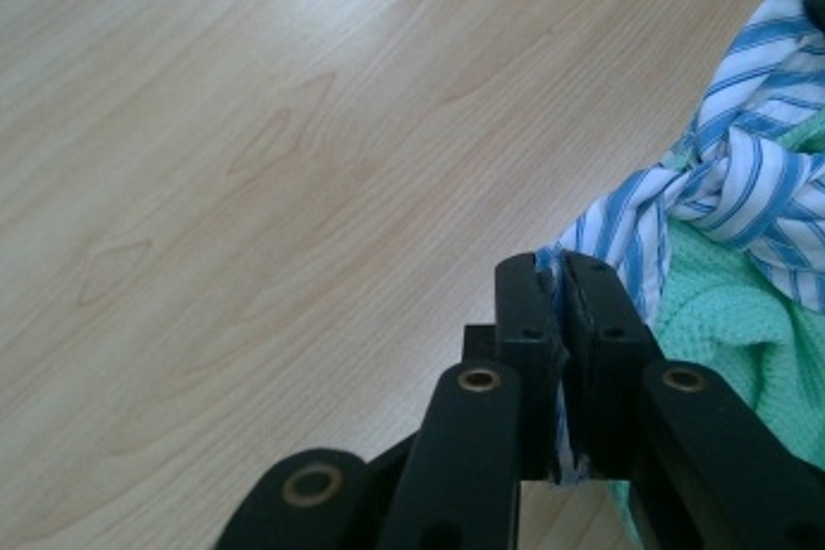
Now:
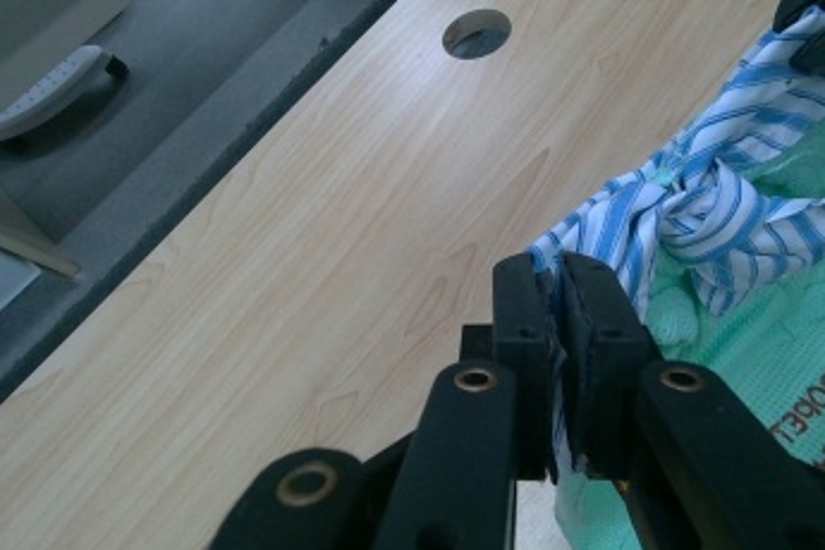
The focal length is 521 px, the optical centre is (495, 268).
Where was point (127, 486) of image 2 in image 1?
out of view
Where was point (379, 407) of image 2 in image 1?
[178, 261]
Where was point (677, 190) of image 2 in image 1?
moved
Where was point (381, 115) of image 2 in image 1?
out of view
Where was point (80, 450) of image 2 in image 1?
out of view
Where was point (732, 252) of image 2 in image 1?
moved
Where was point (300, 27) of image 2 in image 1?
out of view
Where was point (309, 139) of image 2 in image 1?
out of view
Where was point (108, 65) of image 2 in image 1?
out of view
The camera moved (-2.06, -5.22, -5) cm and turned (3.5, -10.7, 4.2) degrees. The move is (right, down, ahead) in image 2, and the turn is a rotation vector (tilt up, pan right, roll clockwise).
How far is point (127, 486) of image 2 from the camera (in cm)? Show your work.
Same point in image 1: out of view, so can't triangulate
Estimated depth ~ 26.6 cm
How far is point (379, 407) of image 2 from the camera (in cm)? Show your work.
Same point in image 1: (178, 261)
Lens distortion: small
With the camera's turn undone = (178, 261) rotated by (-3.5, 10.7, -4.2) degrees = (300, 310)
Parallax in y = 310 - 407 = -97 px
Pixels from centre = 310 - 268 = 42 px
Depth = (focal length * move down - pixels from centre * move ahead) / parallax = (521 * (-5.22) - 42 * (-5)) / (-97) = (-2719.62 - (-210)) / (-97) = -2509.62 / (-97) = 25.9 cm
